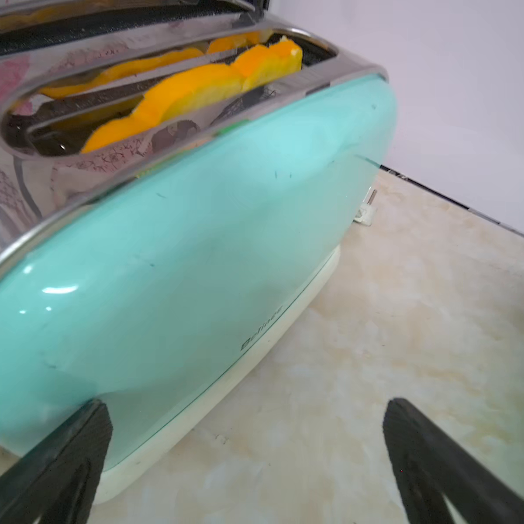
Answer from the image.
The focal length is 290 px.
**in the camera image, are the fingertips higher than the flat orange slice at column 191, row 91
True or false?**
False.

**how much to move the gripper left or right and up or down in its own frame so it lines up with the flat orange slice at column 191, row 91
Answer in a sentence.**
To center the flat orange slice at column 191, row 91 on the tool axis, the gripper moves 1.8cm left and 8.9cm up.

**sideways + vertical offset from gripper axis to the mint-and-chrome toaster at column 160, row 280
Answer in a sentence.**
In the gripper frame, pointing the fingers straight at the mint-and-chrome toaster at column 160, row 280 calls for a shift of 2.5cm left and 4.1cm up.

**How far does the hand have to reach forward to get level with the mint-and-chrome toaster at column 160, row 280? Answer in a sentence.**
Ignoring sideways offset, the mint-and-chrome toaster at column 160, row 280 is ahead of the fingertips along the gripper's axis by 1.3cm.

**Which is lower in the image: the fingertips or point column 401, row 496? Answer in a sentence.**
Point column 401, row 496 is lower in the image.

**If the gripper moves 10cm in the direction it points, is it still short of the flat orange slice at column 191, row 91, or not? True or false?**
false

